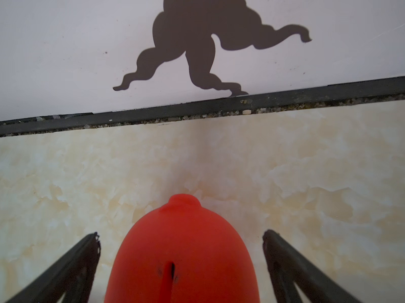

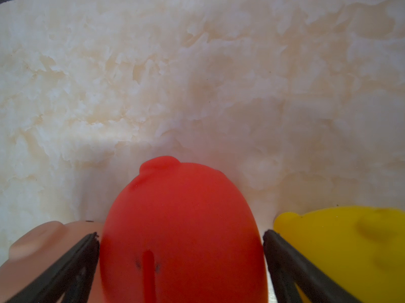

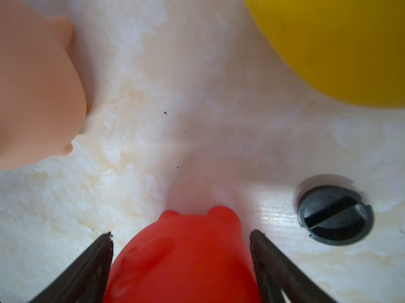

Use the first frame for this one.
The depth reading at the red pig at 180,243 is 3.7 inches.
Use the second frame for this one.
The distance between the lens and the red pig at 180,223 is 3.2 inches.
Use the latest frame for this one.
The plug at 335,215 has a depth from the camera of 4.7 inches.
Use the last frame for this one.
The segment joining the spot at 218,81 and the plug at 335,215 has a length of 4.3 inches.
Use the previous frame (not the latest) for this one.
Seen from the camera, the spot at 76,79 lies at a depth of 7.3 inches.
